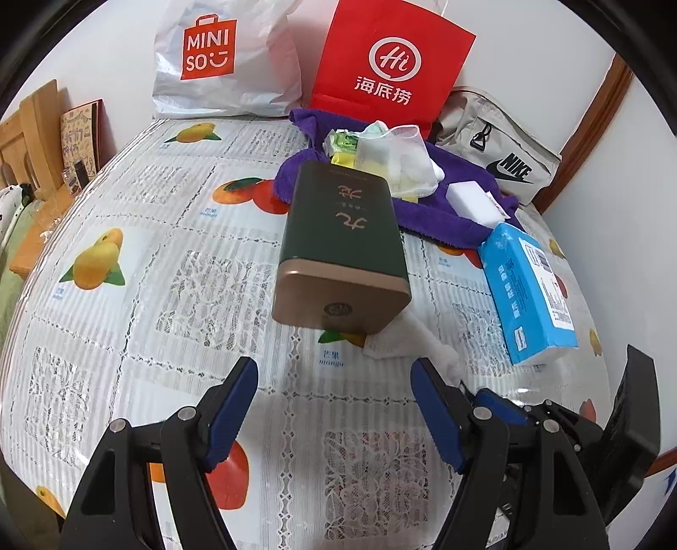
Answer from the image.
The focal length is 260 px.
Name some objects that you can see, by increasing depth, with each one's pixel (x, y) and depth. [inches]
- dark green tin box: [342, 268], 5.6 in
- blue carton box: [538, 326], 7.4 in
- white cloth: [406, 336], 7.8 in
- purple towel: [433, 217], 9.7 in
- green snack packet: [339, 140], 11.9 in
- white Nike bag: [476, 129], 14.8 in

